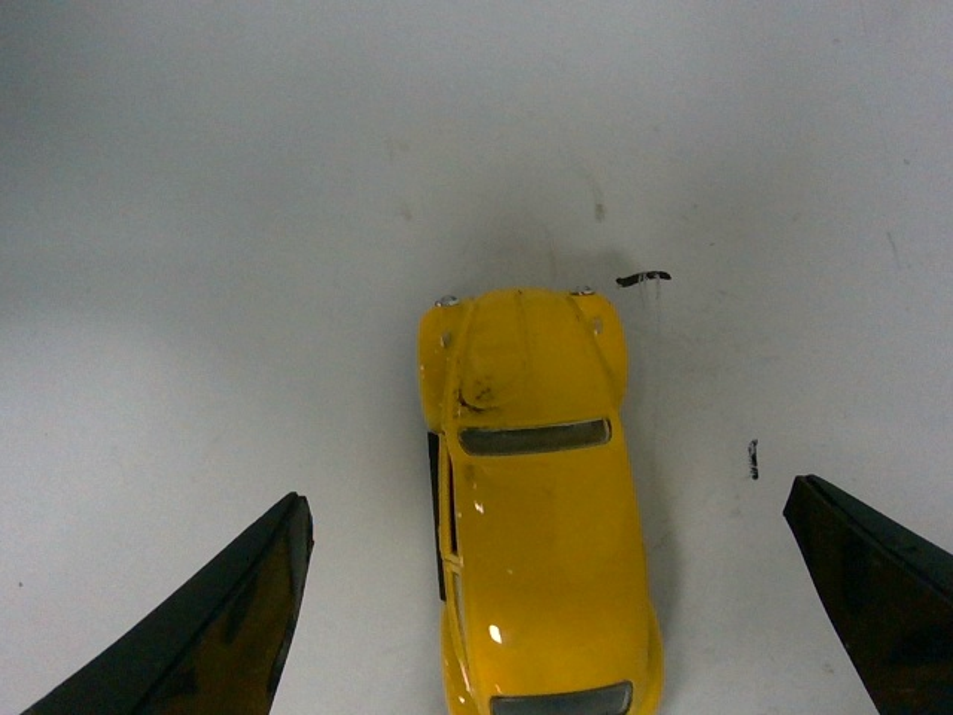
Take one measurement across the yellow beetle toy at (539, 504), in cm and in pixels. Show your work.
Actual span ≈ 4.0 cm
Opposite edges: (435, 513), (635, 496)
Span in pixels = sqrt((635 - 435)^2 + (513 - 496)^2) = 201 px
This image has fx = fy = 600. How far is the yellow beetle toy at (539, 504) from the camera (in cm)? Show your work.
Depth = focal length * actual span / span in pixels = 600 * 4.0 / 201 = 11.9 cm
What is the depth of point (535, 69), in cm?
16.6
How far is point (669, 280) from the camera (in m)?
0.15
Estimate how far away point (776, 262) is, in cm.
15.5
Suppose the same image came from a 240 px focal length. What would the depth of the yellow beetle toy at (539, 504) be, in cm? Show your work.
Depth = focal length * actual span / span in pixels = 240 * 4.0 / 201 = 4.8 cm
